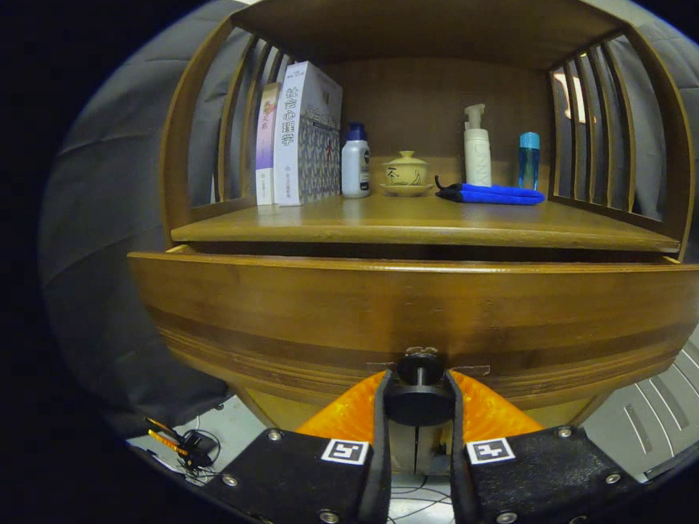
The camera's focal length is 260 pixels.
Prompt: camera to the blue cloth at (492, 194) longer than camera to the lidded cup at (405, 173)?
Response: no

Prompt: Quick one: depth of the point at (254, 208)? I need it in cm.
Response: 36.4cm

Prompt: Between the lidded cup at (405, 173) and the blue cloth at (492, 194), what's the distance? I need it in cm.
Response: 13.6cm

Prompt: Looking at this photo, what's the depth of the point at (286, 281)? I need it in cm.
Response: 16.1cm

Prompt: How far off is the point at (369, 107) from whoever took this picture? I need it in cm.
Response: 45.5cm

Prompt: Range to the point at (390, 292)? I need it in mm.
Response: 145mm

